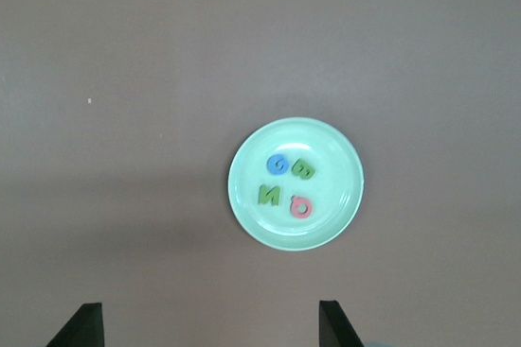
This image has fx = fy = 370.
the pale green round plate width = 20 centimeters
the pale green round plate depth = 56 centimeters
